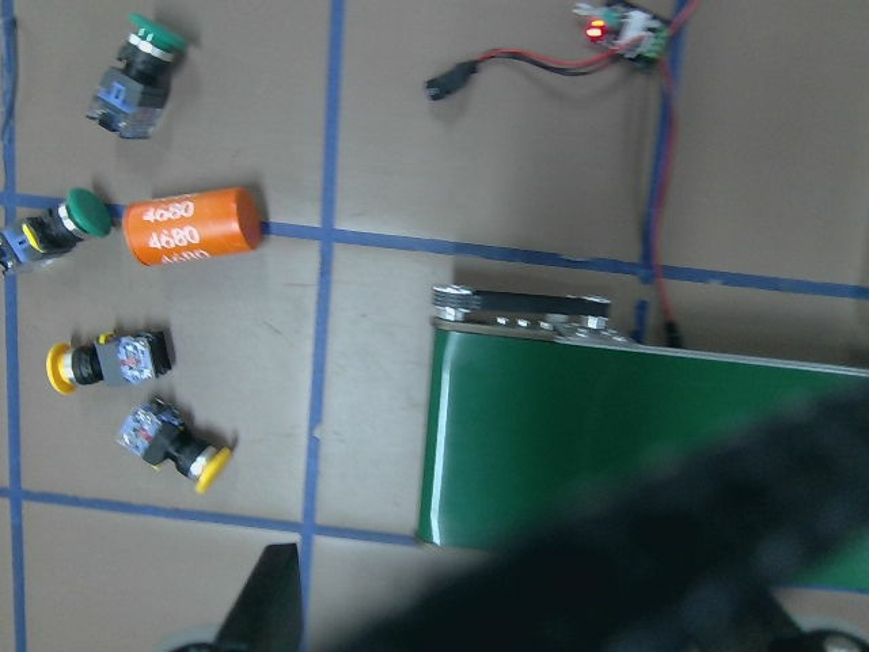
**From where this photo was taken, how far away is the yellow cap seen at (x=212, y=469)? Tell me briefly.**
About 483mm.

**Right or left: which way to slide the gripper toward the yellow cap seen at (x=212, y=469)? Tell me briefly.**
From what I can see, left.

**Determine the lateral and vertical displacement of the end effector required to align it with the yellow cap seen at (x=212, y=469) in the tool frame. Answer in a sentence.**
It's 188mm left and 87mm down.

